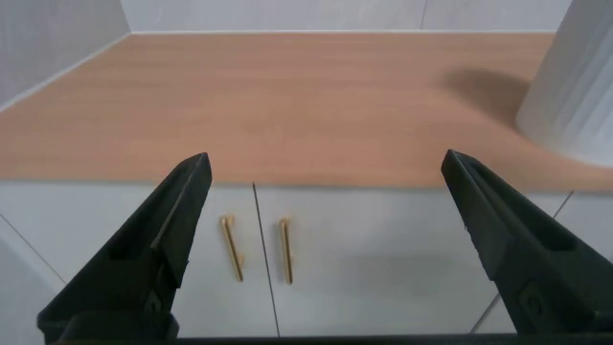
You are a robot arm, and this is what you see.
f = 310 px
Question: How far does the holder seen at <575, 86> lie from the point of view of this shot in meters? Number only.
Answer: 0.348

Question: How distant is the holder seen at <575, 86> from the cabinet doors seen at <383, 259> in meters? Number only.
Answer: 0.328

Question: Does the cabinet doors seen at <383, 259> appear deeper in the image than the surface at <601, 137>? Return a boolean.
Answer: true

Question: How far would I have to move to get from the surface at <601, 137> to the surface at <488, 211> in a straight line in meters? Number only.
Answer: 0.382

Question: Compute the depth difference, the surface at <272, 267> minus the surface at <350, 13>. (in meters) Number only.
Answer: -0.278

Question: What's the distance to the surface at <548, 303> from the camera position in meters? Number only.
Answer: 0.074

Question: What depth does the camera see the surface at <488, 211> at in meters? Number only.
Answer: 0.098

